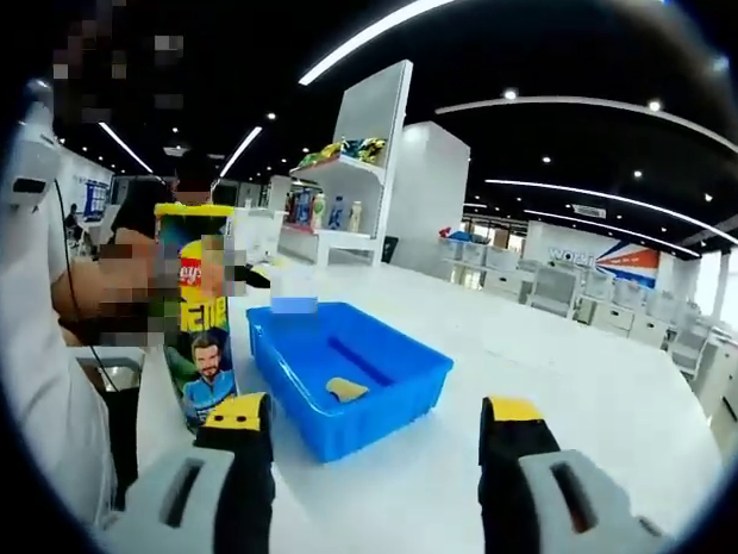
Does point [496, 219] appear deeper in the image than the container at pixel [199, 313]? Answer: Yes.
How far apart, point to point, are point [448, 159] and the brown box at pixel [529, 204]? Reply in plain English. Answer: No brown box in view, so I can't say.
What's the straight distance from point [486, 219] over to point [545, 416]? Reply in plain English. Answer: It's about 5629 mm.
Is the gap between the camera and the blue box smaller than 800 mm? Answer: Yes.
